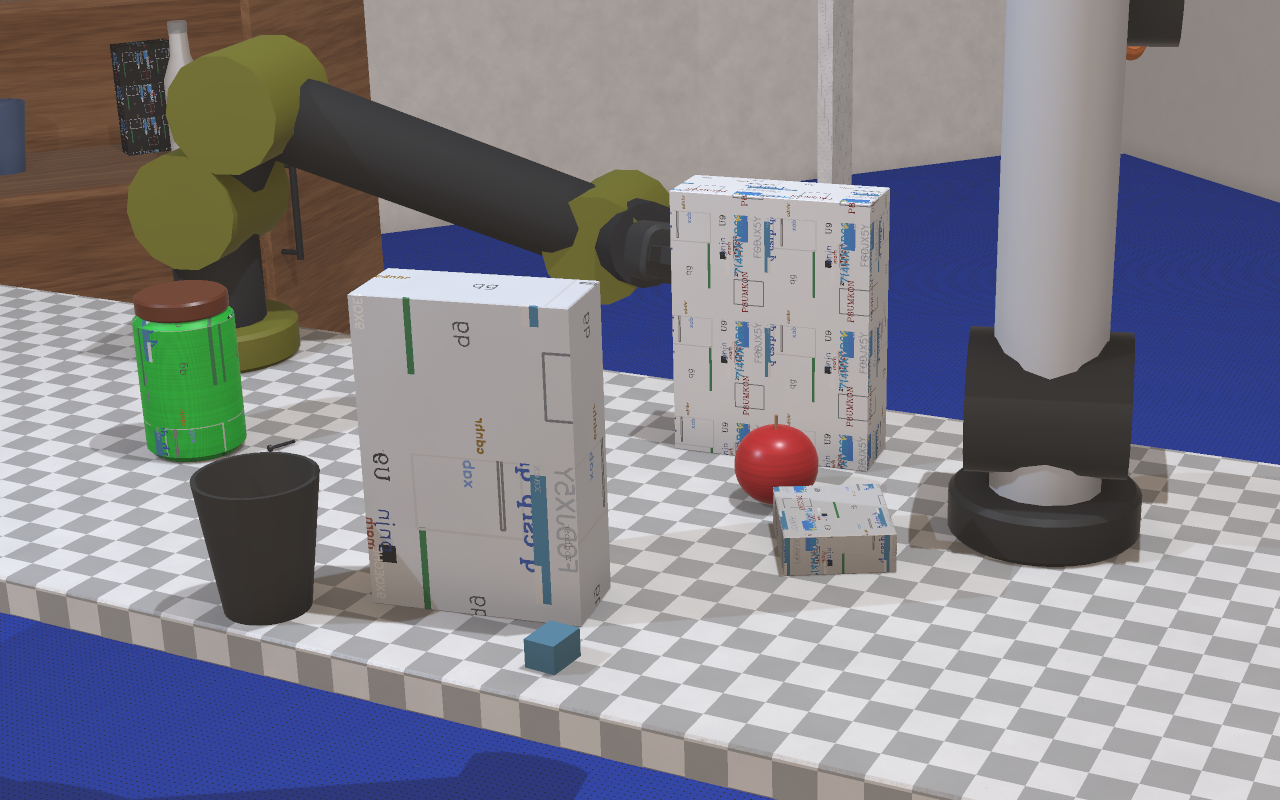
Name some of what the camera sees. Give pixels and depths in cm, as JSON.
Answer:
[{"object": "cup", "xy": [260, 533], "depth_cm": 122.6}]

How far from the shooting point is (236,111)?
1652mm

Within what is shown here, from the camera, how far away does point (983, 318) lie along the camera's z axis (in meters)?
4.207

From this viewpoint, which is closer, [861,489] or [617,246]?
[861,489]

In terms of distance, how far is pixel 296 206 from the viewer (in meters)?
2.844

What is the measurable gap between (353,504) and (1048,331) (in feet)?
1.745

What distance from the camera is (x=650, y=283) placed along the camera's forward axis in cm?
179.5

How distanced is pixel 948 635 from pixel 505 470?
300 mm

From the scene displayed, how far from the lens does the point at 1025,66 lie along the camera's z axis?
123.3 centimetres

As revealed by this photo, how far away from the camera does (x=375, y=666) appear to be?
47.42 inches

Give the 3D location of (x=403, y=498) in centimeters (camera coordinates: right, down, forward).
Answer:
(-15.4, 6.4, 125.0)

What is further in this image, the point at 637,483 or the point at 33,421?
the point at 33,421

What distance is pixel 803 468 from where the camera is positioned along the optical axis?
139.8 centimetres

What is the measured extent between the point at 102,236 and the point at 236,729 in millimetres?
1118

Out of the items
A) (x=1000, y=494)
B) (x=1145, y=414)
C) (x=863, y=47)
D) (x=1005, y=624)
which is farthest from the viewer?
(x=863, y=47)

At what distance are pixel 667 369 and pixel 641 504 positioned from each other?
2.513 m

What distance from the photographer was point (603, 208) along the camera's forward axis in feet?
5.828

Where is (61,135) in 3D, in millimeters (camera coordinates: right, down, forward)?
(-982, -449, 3256)
